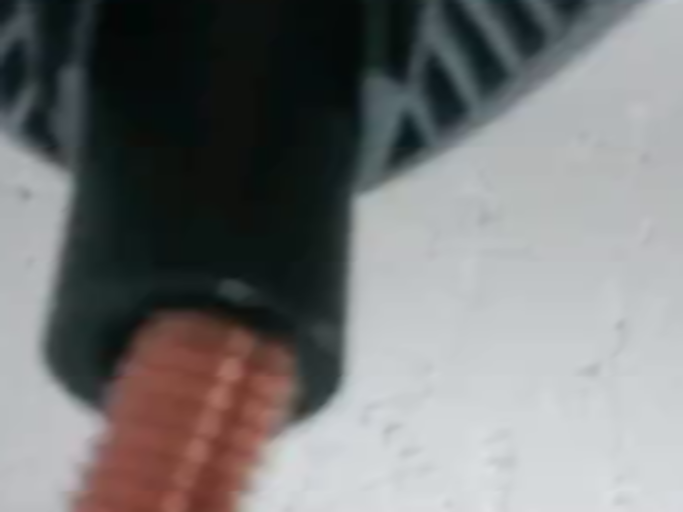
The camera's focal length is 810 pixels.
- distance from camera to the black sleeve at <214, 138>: 0.08 metres
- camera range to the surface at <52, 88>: 0.09 metres
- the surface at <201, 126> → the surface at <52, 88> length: 0.02 metres
